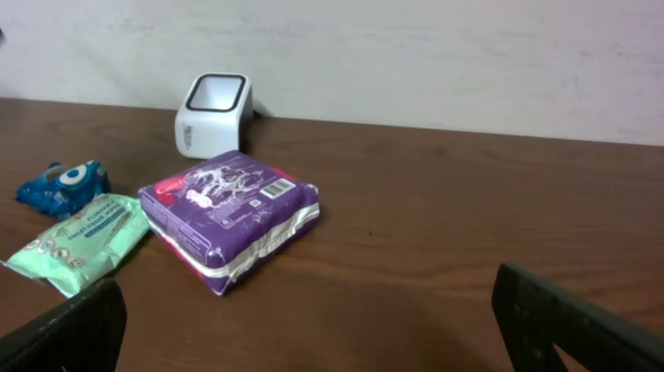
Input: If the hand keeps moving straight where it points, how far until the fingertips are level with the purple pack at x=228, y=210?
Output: It's 0.195 meters.
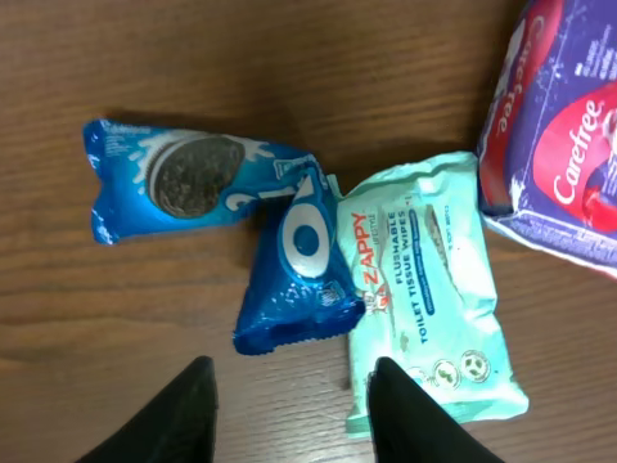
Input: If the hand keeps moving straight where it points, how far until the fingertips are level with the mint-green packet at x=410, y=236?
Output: It's 0.102 meters.
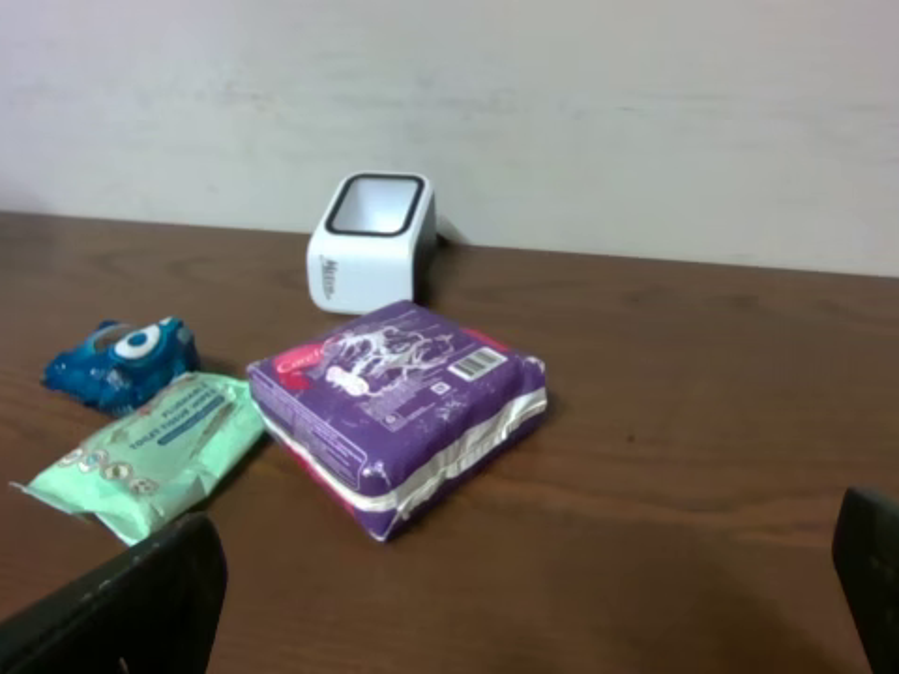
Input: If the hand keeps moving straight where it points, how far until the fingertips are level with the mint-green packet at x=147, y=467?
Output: It's 0.178 meters.
